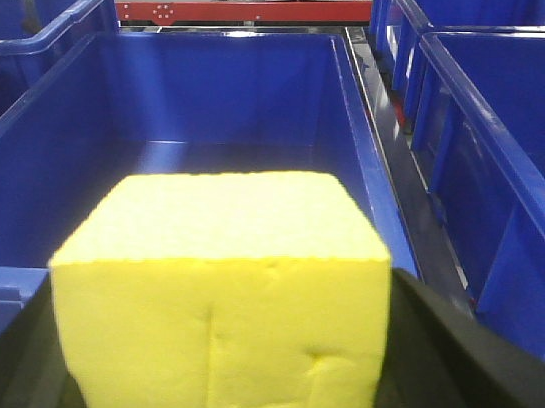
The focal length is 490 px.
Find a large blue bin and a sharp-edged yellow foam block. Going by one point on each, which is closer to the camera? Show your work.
Large blue bin: at (479, 133), depth ≈ 45.4 cm
Sharp-edged yellow foam block: at (221, 300), depth ≈ 7.6 cm
Depths: 7.6 < 45.4
Closer to the camera: sharp-edged yellow foam block
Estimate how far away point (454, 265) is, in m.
0.526
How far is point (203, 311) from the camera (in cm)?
7.7
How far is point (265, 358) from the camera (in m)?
0.081
